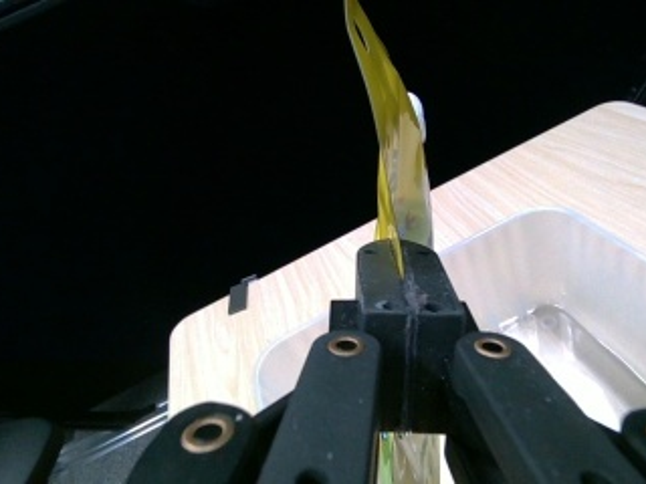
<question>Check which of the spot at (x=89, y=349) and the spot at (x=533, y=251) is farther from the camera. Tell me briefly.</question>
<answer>My answer is the spot at (x=89, y=349).</answer>
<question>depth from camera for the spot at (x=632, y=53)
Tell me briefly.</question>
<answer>Close to 1.060 m.</answer>
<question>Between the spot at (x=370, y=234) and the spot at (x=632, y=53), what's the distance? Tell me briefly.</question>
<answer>1.034 m or so.</answer>
